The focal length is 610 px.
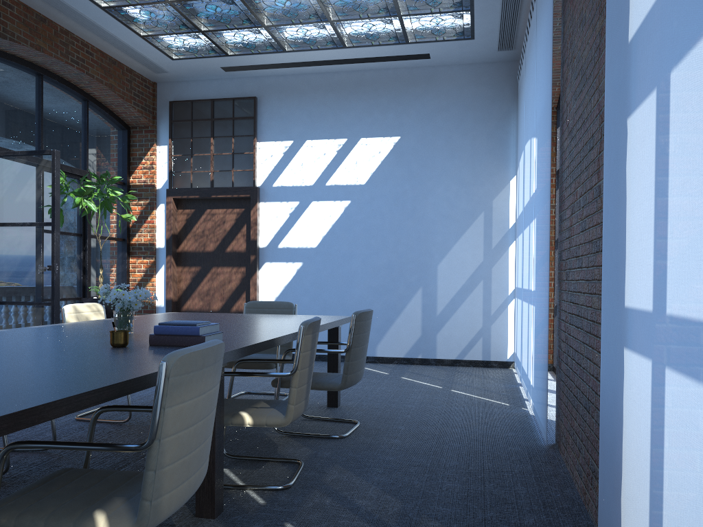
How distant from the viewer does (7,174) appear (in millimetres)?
6447

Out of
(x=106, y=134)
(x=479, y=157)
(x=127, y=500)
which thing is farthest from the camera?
(x=106, y=134)

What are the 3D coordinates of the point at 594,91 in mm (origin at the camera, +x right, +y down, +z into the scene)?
(1194, -963, 2984)

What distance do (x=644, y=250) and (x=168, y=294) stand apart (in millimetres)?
7891

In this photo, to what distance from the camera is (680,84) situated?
147 cm

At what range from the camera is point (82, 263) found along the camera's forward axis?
7987mm

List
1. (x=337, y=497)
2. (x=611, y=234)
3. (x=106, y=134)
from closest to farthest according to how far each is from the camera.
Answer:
(x=611, y=234), (x=337, y=497), (x=106, y=134)

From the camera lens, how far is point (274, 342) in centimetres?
344

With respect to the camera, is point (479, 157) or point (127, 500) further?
point (479, 157)

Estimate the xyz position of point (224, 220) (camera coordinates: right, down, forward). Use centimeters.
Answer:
(-183, -97, 880)

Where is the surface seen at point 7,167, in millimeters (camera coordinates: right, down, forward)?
(-3640, -1279, 6445)

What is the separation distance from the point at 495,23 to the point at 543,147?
9.31 ft

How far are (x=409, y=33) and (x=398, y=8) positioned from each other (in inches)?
26.9

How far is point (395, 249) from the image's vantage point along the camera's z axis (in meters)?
8.24

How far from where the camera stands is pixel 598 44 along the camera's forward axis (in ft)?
9.50

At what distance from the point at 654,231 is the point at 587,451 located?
5.72 ft

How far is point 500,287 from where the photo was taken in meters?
7.97

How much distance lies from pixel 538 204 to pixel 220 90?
553 cm

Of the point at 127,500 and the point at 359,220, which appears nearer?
the point at 127,500

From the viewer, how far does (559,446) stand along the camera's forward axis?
4.07 metres

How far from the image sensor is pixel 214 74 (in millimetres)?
8523

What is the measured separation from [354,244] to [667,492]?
22.8 ft

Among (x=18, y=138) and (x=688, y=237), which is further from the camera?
(x=18, y=138)
